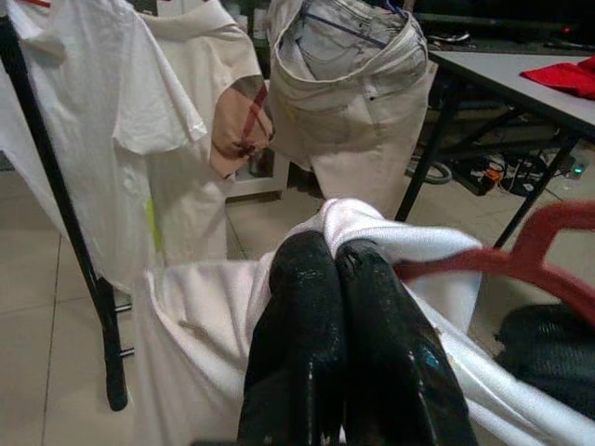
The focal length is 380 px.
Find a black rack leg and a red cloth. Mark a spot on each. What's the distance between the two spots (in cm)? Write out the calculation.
Black rack leg: pixel (99, 290), depth ≈ 83.5 cm
Red cloth: pixel (575, 79), depth ≈ 71.5 cm
Difference across the image ≈ 105.8 cm
Depth difference = 83.5 - 71.5 = 12.0 cm
Distance = √(difference across the image² + depth difference²) = √(105.8² + 12.0²) = 106.5 cm
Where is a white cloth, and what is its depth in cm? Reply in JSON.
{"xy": [114, 104], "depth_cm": 53.6}
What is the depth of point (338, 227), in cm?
9.2
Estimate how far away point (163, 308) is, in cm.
14.6
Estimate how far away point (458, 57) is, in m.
0.81
